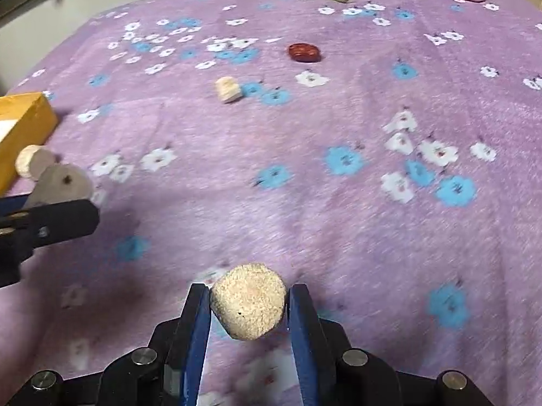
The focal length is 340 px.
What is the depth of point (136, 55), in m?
0.38
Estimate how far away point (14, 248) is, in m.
0.11
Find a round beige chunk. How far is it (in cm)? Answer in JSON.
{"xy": [248, 299], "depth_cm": 11.5}
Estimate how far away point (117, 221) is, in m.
0.20
